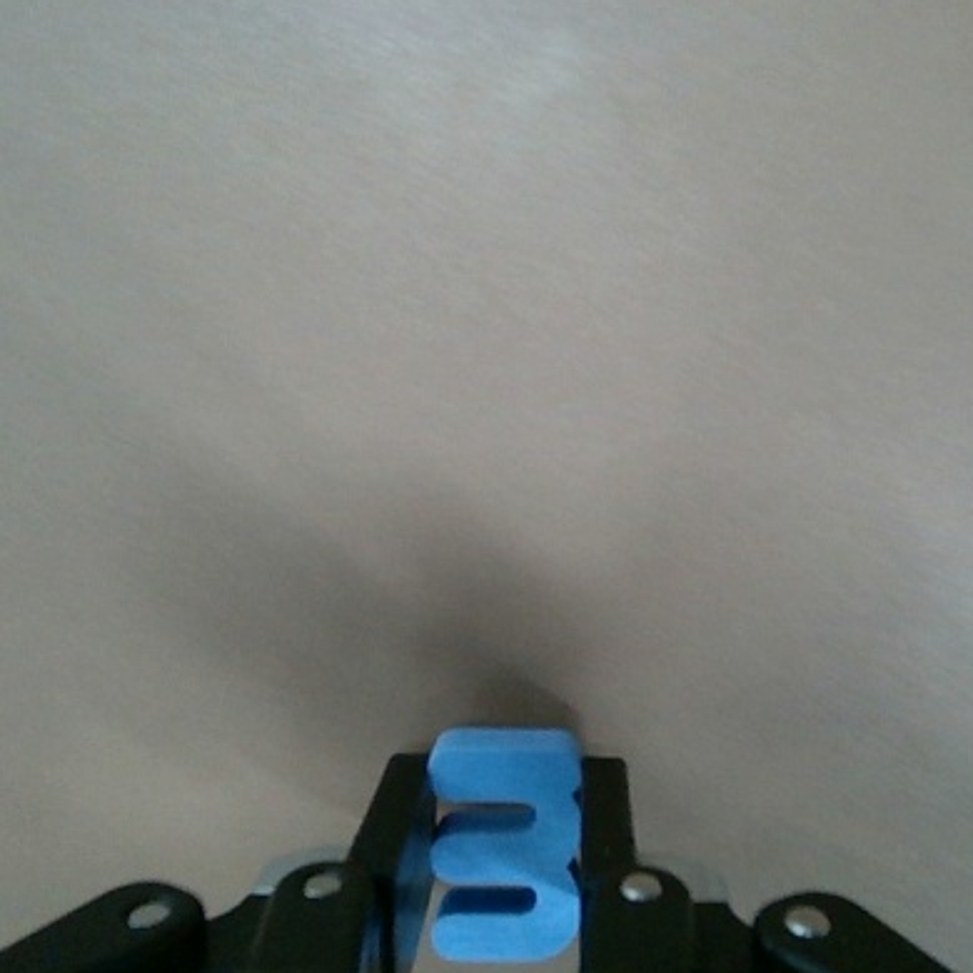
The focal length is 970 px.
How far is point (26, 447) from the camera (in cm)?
15.9
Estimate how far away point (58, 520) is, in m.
0.16
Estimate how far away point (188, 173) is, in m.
0.15
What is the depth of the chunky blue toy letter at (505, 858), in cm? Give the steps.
True size ≈ 3.5 cm
Edges: (505, 729), (505, 961)
Size in pixels = 961 - 729 = 232 px
Distance from the camera = focal length · true size / size in pixels = 970 · 3.5 / 232 = 14.6 cm
